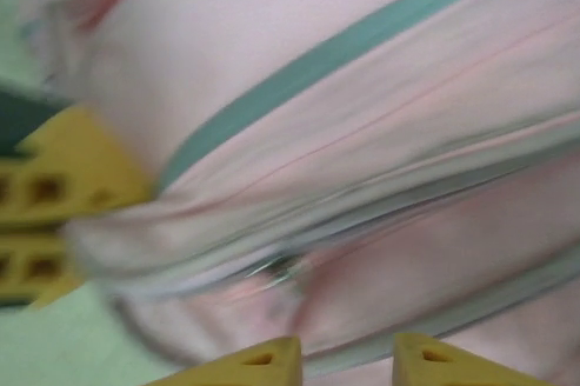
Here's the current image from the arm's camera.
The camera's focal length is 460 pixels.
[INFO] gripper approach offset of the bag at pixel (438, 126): 48 mm
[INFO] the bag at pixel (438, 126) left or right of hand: Right
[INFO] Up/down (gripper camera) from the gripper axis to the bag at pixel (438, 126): Up
